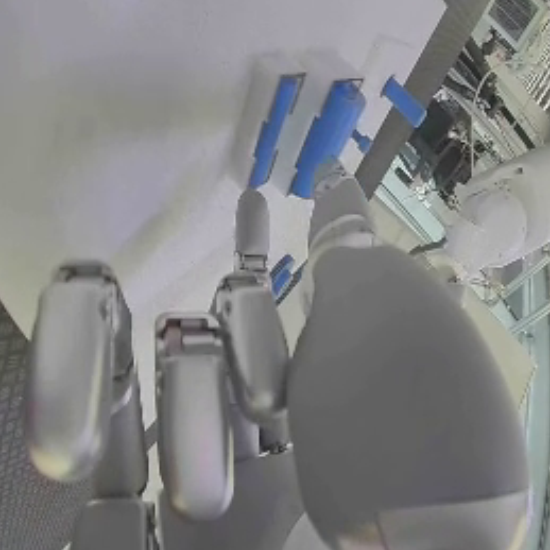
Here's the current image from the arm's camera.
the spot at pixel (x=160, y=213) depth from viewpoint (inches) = 4.8
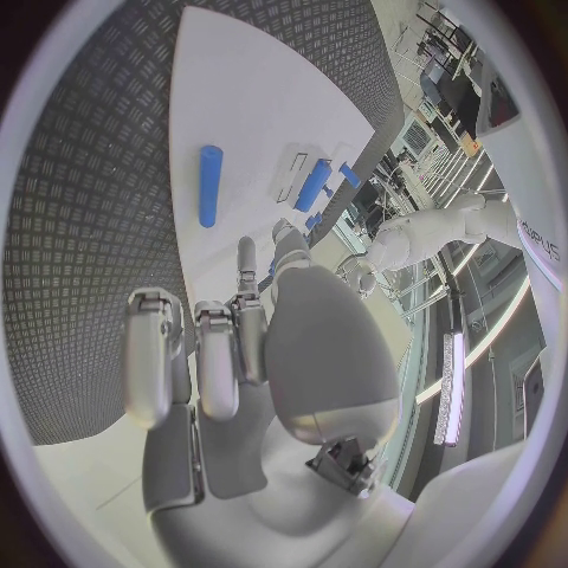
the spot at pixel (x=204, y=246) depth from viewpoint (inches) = 6.2
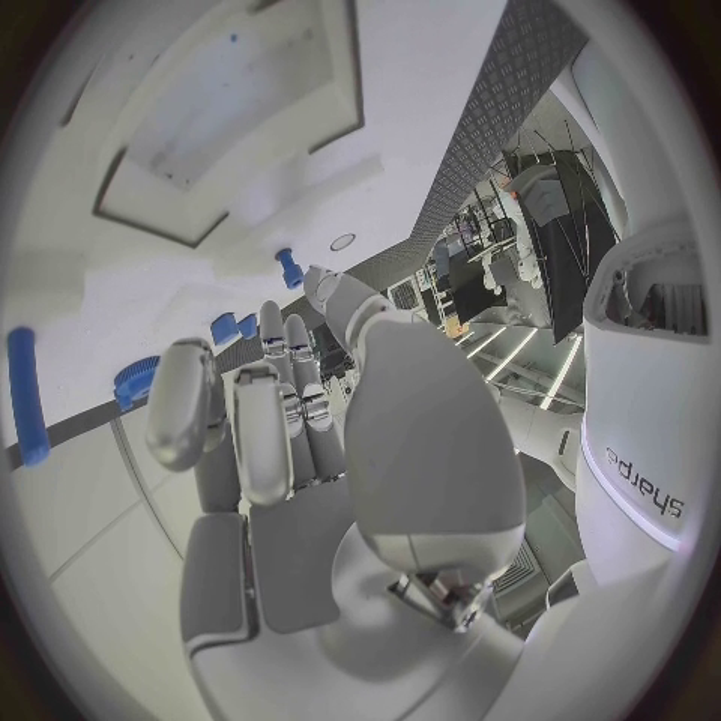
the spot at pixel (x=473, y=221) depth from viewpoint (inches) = 81.0
